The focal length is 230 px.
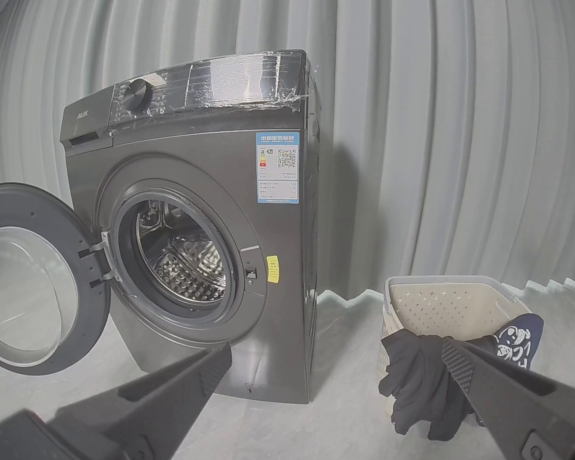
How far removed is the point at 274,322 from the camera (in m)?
0.456

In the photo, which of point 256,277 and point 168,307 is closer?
point 256,277

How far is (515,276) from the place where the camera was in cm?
86.3

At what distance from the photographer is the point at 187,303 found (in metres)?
0.579

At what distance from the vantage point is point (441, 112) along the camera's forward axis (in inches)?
28.25

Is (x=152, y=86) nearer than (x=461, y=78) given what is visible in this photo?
Yes

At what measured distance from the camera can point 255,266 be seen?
42.3cm

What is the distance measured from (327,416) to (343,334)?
35.7 cm

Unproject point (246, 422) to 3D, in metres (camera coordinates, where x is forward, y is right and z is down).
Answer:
(0.533, -0.141, 0.548)

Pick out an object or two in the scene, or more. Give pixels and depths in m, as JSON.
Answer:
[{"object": "drum", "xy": [178, 254], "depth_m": 0.797}]

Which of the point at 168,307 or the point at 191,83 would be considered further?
the point at 168,307

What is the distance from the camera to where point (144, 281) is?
0.555 meters

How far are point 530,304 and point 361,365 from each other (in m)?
1.061

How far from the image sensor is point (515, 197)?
0.725m

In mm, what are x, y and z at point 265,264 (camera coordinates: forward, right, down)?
(412, -40, 62)

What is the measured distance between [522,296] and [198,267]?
1.641m

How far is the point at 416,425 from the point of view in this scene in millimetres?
440

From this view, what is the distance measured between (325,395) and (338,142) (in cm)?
91.4
